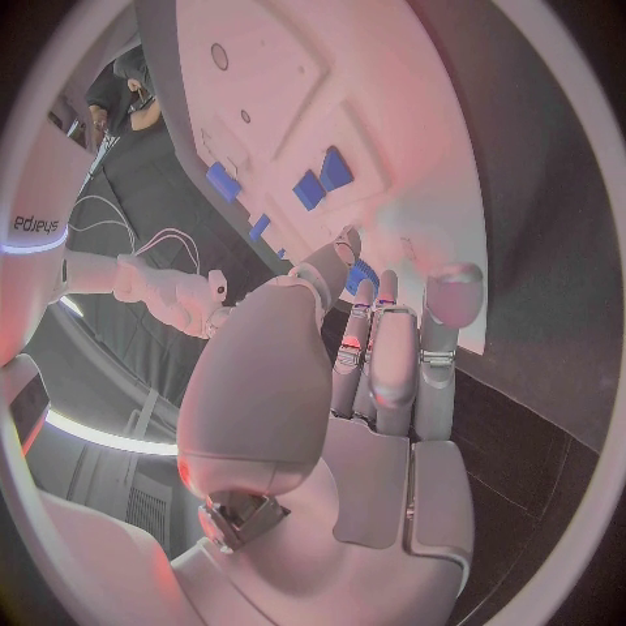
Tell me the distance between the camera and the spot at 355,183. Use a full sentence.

The estimated depth of the spot at 355,183 from the camera is 10.9 cm.

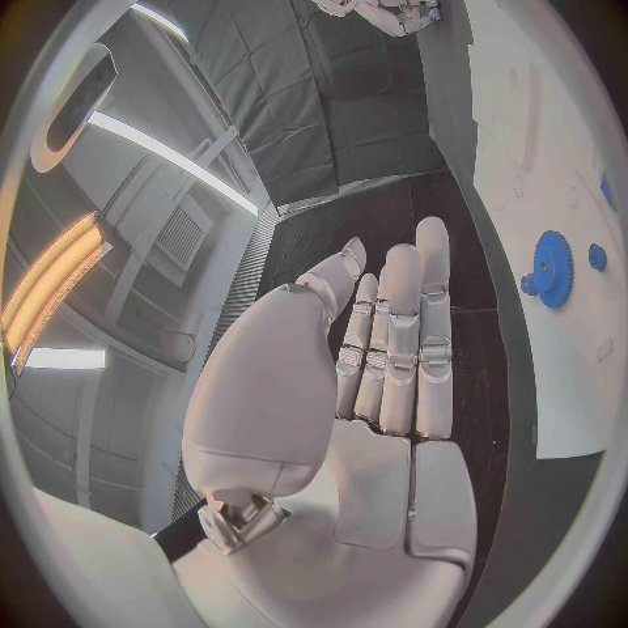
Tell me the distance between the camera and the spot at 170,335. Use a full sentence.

The estimated depth of the spot at 170,335 from the camera is 142.0 cm.

